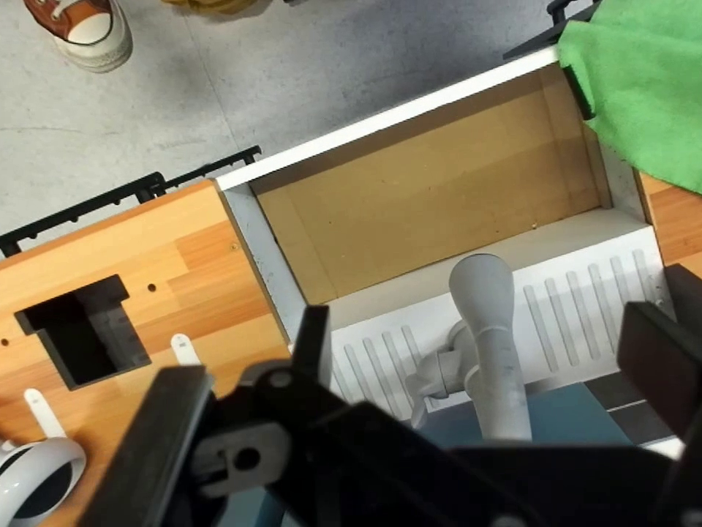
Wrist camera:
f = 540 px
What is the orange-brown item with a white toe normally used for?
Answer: It is a shoe, worn to protect and cover the foot.
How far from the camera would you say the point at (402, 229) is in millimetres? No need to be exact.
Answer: 552 millimetres from the camera.
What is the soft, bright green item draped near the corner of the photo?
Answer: A green cloth
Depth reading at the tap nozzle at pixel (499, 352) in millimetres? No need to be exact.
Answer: It's roughly 255 millimetres from the lens.
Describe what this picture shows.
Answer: Seen from above past dark gripper parts, a toy-like kitchen unit has a wooden top, a white-sided basin with a brown base, a grey tap and a green cloth, with a grey floor and part of a shoe beyond.
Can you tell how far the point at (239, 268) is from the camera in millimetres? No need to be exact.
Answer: Looks like 488 millimetres.
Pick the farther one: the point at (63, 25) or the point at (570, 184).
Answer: I'd go with the point at (63, 25).
